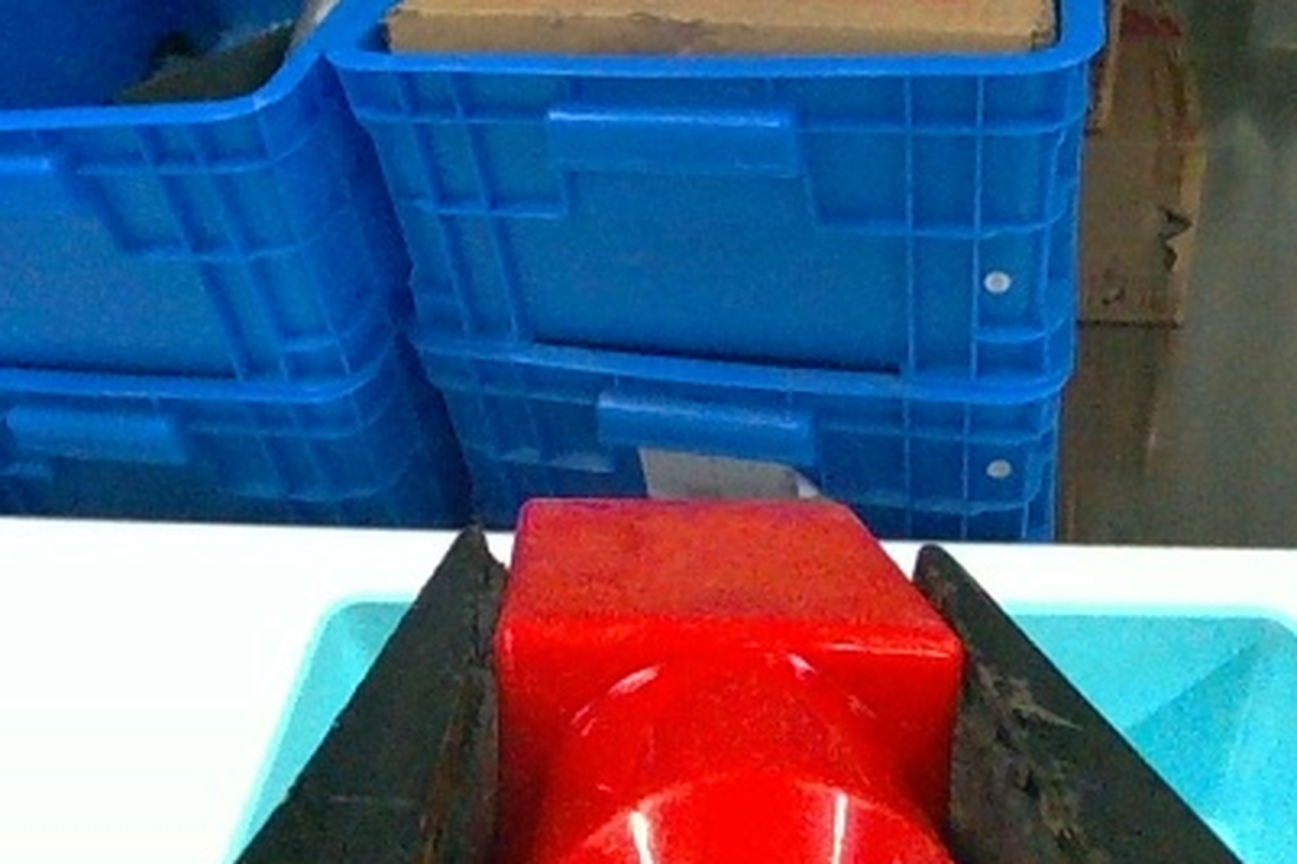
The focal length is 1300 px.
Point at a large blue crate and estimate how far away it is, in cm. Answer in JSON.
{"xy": [803, 211], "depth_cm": 53.9}
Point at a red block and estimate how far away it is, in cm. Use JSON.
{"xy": [732, 681], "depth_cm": 8.2}
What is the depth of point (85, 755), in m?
0.545
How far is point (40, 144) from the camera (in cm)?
56.6
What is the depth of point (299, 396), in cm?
63.1
